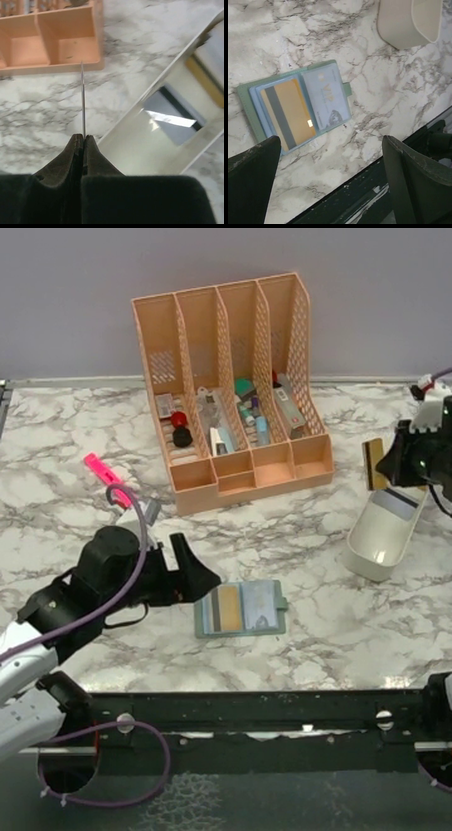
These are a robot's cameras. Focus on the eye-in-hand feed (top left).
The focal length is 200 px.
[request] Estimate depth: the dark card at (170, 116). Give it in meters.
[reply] Looks like 0.315 m.
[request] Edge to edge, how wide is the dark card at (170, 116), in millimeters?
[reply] 55 mm or so.
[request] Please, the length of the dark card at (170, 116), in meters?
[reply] I make the dark card at (170, 116) about 0.086 m.
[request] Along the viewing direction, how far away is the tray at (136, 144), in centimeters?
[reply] It's 32.5 cm away.
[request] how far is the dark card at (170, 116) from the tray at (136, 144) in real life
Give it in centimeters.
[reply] It's about 6.9 cm.
